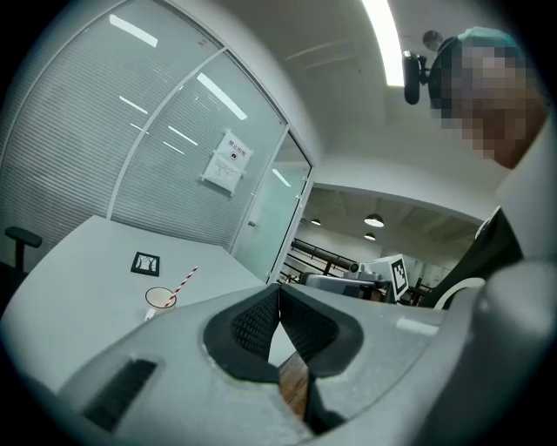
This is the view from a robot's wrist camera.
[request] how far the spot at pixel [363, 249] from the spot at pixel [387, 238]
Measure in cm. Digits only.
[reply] 111.0
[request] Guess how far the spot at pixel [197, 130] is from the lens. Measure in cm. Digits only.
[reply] 78.5
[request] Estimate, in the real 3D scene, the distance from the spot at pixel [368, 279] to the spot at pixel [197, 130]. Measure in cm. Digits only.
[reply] 123.4
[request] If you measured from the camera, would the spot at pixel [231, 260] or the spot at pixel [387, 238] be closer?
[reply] spot at pixel [231, 260]
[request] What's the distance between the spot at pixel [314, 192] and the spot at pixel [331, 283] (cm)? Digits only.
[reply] 510.2
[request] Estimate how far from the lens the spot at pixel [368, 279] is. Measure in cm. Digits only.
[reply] 17.5
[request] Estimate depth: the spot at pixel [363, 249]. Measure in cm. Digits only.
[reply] 487.3
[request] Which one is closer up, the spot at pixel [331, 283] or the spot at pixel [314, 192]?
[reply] spot at pixel [331, 283]
